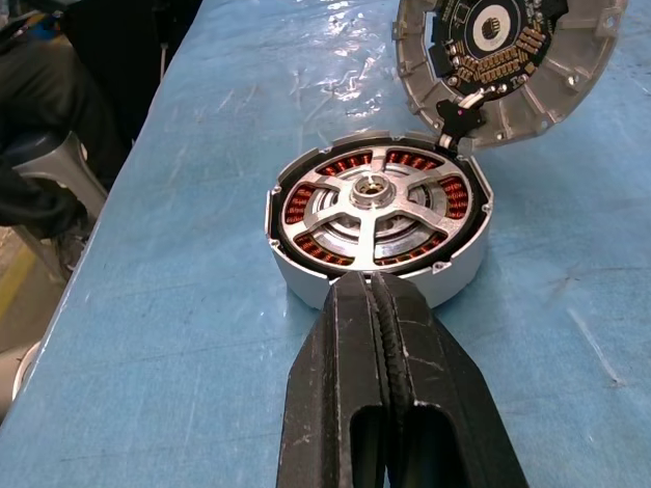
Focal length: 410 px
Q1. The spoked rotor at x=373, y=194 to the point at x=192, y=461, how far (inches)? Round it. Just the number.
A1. 5

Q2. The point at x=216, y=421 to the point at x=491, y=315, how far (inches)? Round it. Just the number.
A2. 5

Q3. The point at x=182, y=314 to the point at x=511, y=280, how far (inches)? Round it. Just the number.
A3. 6

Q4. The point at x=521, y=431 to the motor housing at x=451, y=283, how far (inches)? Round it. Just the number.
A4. 2

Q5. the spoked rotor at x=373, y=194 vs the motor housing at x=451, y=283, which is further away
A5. spoked rotor

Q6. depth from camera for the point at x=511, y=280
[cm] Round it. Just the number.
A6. 17

